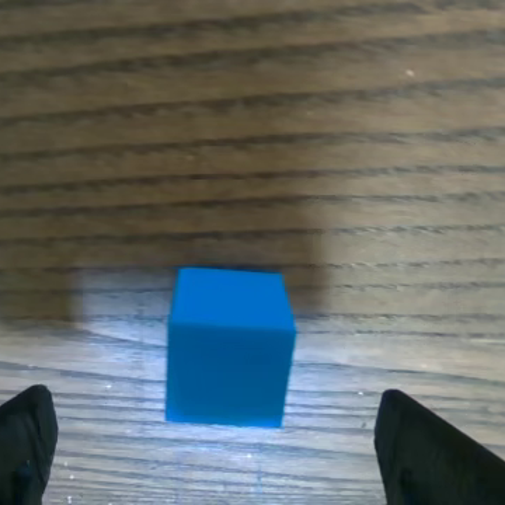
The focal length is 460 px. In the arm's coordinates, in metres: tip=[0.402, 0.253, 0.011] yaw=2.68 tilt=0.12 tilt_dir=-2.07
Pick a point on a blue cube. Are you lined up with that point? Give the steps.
Blue cube: at (229, 366)
Going straight down, the gripper lands at: (216, 398)
Gap right in the picture ≈ 0.003 m
Gap up in the picture ≈ 0.010 m
Picture right, in the arm's axes = (cos(yaw), sin(yaw)) = (cos(2.68), sin(2.68)) = (-0.895, 0.445)
Picture up, in the arm's axes = (-sin(yaw), cos(yaw)) = (-0.445, -0.895)
Move = gap right · picture right + gap up · picture up = 0.003 · (-0.895, 0.445) + 0.010 · (-0.445, -0.895) = (-0.007, -0.008) m
Goal = tip + move = (0.402, 0.253) + (-0.007, -0.008) = (0.395, 0.245) m
Length of the move = √((-0.007)² + (-0.008)²) = 0.011 m
Lined up (within 0.02 m)? 0.011 < 0.02, so yes
